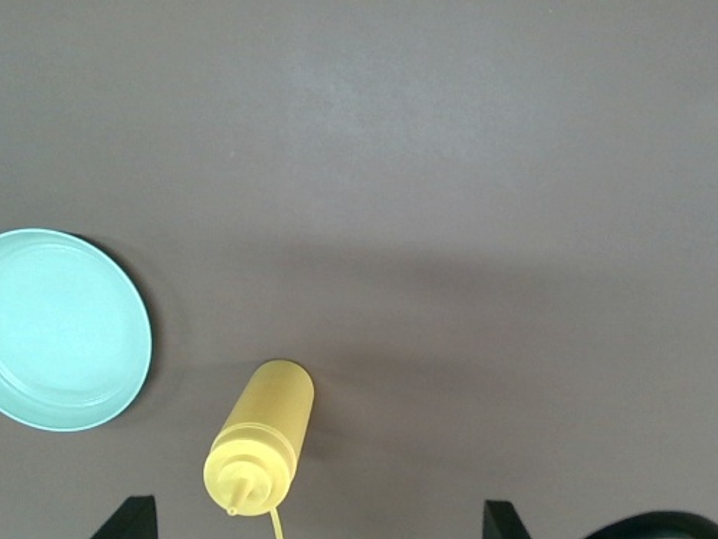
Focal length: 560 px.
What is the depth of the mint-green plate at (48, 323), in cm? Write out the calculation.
Actual size: about 19.9 cm
Edge pixels: (48, 231), (48, 429)
Size in the image = 429 - 231 = 198 px
Distance from the camera = focal length * actual size / size in the image = 560 * 19.9 / 198 = 56.3 cm
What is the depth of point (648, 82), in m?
0.463
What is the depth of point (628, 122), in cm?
47.2
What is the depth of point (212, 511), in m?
0.586
